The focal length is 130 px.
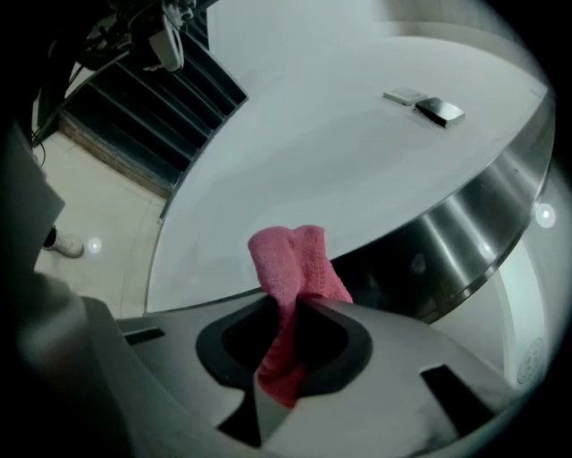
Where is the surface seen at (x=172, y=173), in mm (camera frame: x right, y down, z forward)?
(-863, -390, 794)

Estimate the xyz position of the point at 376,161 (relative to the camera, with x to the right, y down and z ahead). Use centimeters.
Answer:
(13.2, -9.4, 16.8)

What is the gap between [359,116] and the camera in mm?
218

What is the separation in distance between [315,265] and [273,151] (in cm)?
31.3

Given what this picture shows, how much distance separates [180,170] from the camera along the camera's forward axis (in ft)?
2.829

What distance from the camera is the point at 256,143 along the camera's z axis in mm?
395

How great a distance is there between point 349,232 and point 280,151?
0.846 ft

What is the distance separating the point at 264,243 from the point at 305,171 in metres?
0.178

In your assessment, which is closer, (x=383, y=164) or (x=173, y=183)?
(x=383, y=164)

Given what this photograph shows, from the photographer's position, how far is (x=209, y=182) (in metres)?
0.497

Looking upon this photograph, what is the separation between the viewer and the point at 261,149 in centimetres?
36.1

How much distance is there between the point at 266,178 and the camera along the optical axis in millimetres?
287

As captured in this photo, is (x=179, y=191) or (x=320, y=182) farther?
(x=179, y=191)

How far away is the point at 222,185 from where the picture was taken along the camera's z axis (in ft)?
1.327

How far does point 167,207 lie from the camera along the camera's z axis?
76.7 centimetres

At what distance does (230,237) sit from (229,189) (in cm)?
16.4

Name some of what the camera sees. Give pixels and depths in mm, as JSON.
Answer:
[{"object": "pink cloth", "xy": [290, 260], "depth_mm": 105}]

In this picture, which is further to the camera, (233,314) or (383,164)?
(383,164)
